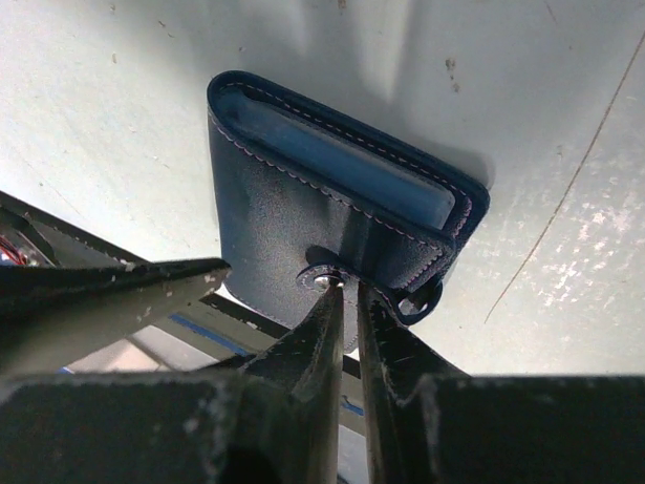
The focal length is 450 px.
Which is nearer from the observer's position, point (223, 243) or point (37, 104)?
point (223, 243)

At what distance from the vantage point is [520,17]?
0.075m

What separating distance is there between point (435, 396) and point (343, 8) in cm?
8.2

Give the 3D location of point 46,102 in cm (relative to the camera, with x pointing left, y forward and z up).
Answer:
(11.3, 19.2, 5.7)

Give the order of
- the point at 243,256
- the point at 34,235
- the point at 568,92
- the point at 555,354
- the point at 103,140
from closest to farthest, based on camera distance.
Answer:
the point at 568,92
the point at 555,354
the point at 243,256
the point at 103,140
the point at 34,235

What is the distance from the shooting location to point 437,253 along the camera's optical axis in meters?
0.113

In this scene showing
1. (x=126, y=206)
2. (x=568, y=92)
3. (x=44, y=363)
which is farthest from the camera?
(x=126, y=206)

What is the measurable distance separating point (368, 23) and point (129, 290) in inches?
3.43

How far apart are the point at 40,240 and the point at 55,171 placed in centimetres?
15.2

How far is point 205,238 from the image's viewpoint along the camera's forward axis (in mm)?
220

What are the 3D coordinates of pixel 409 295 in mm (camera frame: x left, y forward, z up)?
(-26, 135, -16)

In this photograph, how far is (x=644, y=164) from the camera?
0.272 ft

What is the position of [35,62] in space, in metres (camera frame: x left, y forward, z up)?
(0.104, 0.170, 0.065)

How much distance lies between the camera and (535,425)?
0.102 feet

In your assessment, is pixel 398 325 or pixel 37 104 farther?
pixel 37 104

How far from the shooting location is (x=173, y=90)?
0.141m

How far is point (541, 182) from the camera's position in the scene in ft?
0.323

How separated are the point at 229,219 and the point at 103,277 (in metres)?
0.047

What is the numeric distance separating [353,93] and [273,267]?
7.6 cm

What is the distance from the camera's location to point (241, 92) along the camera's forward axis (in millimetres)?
121

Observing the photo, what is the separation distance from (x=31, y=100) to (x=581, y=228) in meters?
0.213

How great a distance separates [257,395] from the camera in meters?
0.037

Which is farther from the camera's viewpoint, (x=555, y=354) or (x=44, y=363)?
(x=555, y=354)
